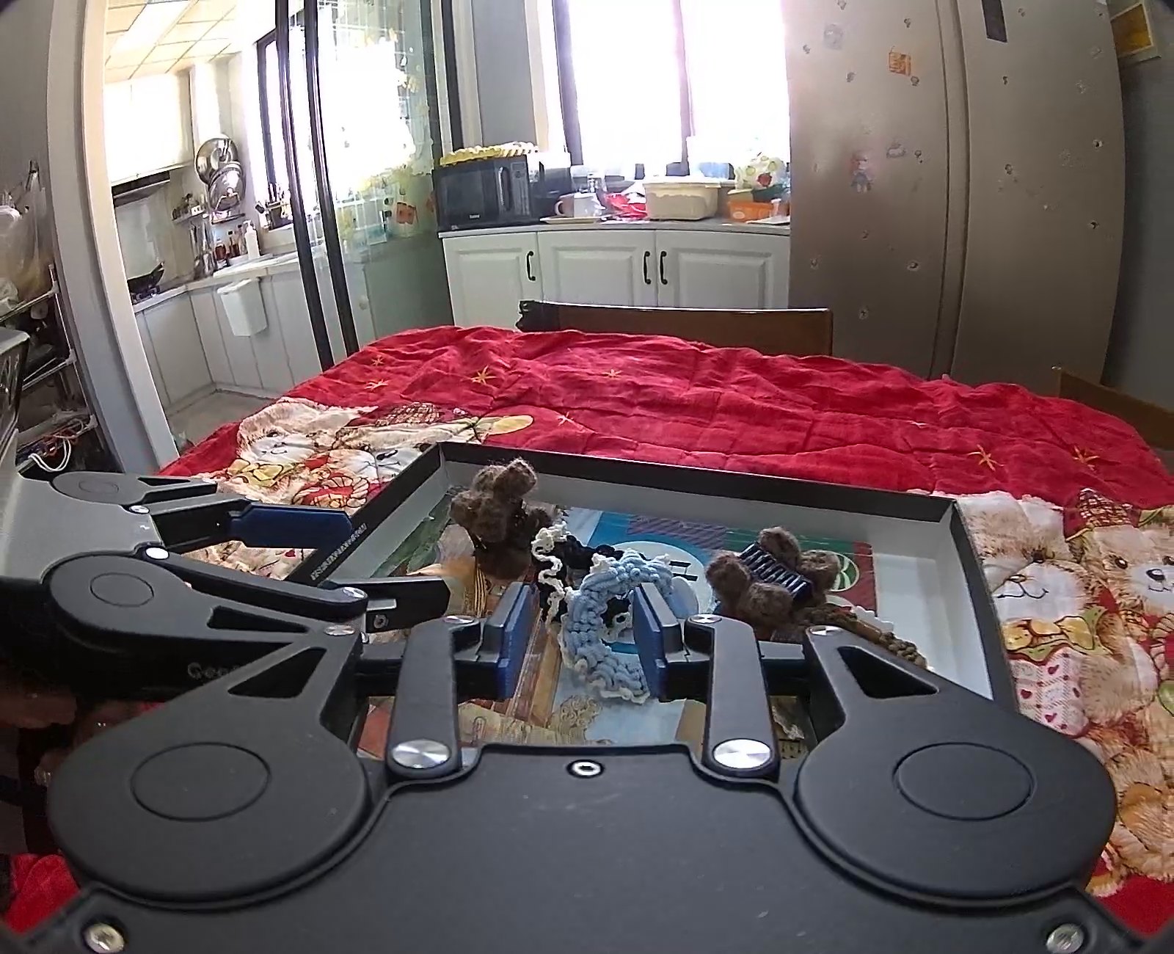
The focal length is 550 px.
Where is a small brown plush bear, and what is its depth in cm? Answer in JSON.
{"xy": [495, 514], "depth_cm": 25.8}
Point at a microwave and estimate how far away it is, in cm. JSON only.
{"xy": [511, 190], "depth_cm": 180.8}
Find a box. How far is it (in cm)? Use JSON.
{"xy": [915, 548], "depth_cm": 26.0}
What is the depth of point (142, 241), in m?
2.69
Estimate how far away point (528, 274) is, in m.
1.93
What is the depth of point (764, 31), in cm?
149.5
